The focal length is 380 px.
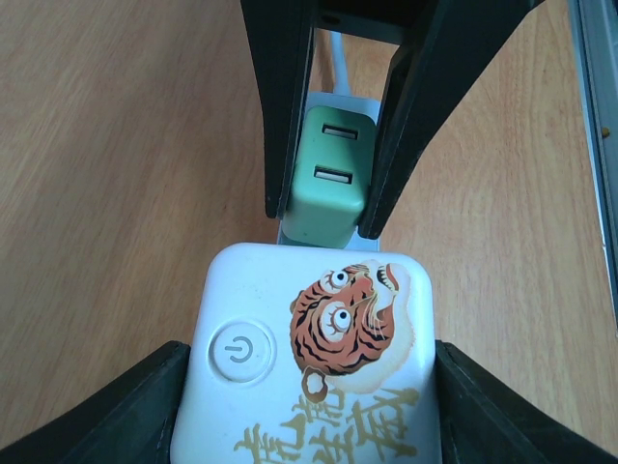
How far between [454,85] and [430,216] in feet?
0.391

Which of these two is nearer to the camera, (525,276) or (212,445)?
(212,445)

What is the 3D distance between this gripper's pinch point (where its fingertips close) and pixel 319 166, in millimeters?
61

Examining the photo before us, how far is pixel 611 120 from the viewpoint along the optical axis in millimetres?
248

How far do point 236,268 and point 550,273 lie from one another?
7.23 inches

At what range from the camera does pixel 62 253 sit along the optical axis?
0.598 feet

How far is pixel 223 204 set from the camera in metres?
0.200

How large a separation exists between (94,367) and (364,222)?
0.443 ft

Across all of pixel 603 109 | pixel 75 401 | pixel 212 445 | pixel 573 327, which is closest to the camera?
pixel 212 445

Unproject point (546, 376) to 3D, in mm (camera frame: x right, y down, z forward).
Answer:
(115, 70, 179)

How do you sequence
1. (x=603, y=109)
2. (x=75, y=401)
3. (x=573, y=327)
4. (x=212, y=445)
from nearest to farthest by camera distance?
(x=212, y=445), (x=75, y=401), (x=573, y=327), (x=603, y=109)

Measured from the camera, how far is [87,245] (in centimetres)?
18.5

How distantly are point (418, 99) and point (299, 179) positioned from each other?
0.042 m

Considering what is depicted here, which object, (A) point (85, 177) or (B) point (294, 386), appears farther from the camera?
(A) point (85, 177)

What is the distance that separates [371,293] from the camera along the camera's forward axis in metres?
0.089

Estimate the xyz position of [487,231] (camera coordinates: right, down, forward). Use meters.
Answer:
(0.100, 0.001, 0.207)

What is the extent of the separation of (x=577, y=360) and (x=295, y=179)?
0.171 meters

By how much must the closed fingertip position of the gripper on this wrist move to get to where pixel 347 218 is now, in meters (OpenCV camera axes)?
(0.013, -0.037, 0.026)

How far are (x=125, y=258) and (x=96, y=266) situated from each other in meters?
0.014

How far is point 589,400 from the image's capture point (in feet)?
0.580

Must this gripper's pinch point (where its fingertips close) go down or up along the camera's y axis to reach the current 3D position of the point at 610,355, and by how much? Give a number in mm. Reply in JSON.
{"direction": "down", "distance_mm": 29}

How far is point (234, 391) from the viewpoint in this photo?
80 mm

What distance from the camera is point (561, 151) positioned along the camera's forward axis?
0.765 feet

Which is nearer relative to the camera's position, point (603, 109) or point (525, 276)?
point (525, 276)

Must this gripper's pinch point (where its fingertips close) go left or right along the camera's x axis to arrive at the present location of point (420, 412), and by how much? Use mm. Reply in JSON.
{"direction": "right", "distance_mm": 23}

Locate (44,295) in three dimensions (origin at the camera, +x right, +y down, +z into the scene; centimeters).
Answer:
(-12.1, 3.1, 17.4)

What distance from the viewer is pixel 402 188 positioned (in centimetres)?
11.4
